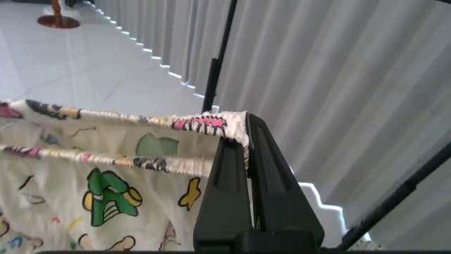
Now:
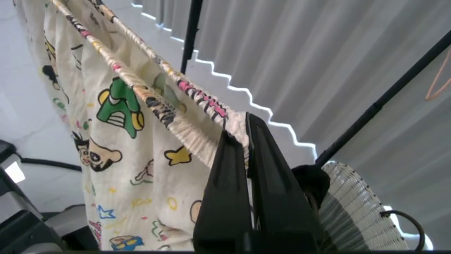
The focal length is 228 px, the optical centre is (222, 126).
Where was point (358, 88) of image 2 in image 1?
[386, 151]
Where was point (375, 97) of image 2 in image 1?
[407, 161]
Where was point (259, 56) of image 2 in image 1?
[278, 113]
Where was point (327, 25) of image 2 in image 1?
[346, 87]
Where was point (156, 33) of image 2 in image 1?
[180, 89]
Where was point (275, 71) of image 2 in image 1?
[294, 129]
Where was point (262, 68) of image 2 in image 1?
[281, 126]
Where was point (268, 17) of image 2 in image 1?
[287, 78]
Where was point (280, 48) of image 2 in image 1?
[299, 107]
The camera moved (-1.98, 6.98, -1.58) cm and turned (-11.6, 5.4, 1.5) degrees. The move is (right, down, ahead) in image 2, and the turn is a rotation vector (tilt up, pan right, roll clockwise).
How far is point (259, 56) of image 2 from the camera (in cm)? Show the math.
Match in image 1: (278, 113)
Lens distortion: small
Without the rotation = (278, 113) rotated by (11.6, -5.4, -1.5) degrees = (256, 65)
Parallax in y = 65 - 56 = 9 px, too small to triangulate
Estimated depth: about 149.7 cm
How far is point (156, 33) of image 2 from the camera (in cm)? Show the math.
Match in image 1: (180, 89)
Lens distortion: small
Without the rotation = (180, 89) rotated by (11.6, -5.4, -1.5) degrees = (153, 39)
Parallax in y = 39 - 33 = 6 px, too small to triangulate
Estimated depth: about 189.3 cm
